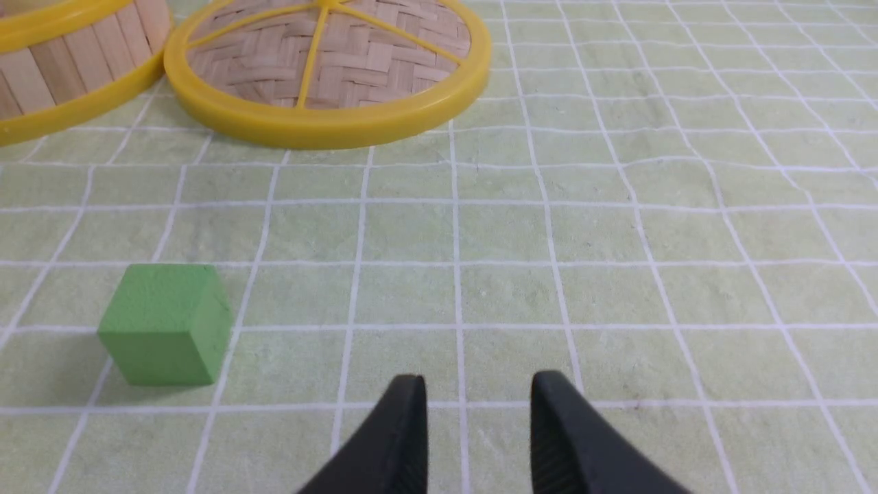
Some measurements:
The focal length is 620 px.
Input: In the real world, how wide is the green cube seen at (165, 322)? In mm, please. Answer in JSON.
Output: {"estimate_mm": 50}
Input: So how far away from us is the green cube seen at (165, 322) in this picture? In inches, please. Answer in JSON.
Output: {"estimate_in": 8.9}
